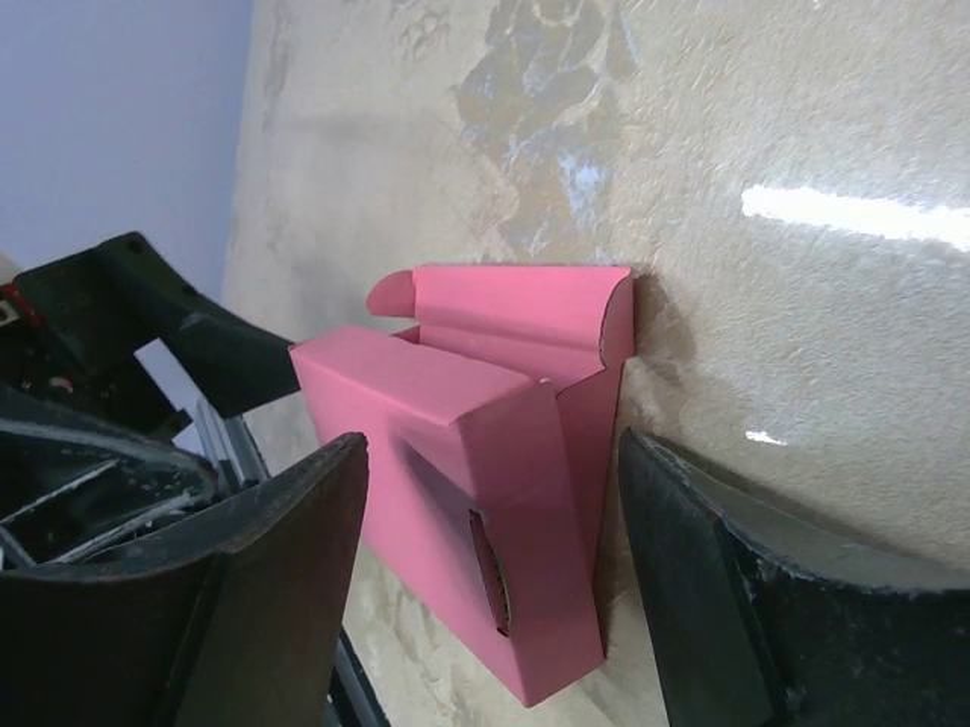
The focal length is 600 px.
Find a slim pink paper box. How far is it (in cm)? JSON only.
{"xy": [482, 408], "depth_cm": 12.5}
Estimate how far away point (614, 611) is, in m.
0.155
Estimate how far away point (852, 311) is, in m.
0.109
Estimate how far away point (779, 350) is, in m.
0.120
